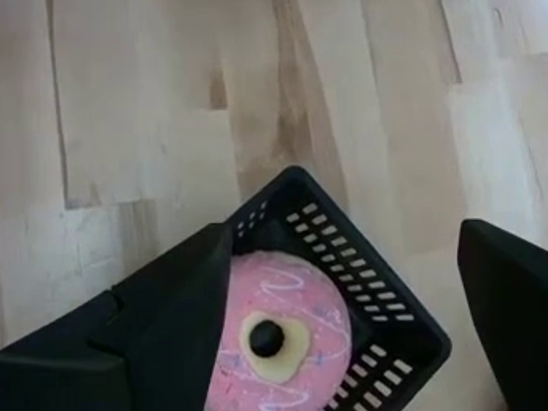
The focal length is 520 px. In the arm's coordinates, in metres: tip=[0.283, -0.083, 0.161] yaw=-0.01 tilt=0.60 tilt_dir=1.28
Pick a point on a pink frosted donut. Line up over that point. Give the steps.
Pink frosted donut: pixel (281, 287)
Where the gripper would land: (275, 264)
Offset right in the picture ≈ 0.003 m
Offset up in the picture ≈ -0.011 m
Picture right, in the arm's axes = (cos(yaw), sin(yaw)) = (cos(-0.01), sin(-0.01)) = (1.000, -0.010)
Picture up, in the arm's axes = (-sin(yaw), cos(yaw)) = (0.010, 1.000)
Move = offset right × picture right + offset up × picture up = 0.003 × (1.000, -0.010) + (-0.011) × (0.010, 1.000) = (0.003, -0.011) m
Target = tip + move = (0.283, -0.083) + (0.003, -0.011) = (0.286, -0.094) m
Length of the move = √(0.003² + (-0.011)²) = 0.011 m
Already lined up (within 0.02 m)? 0.011 < 0.02, so yes
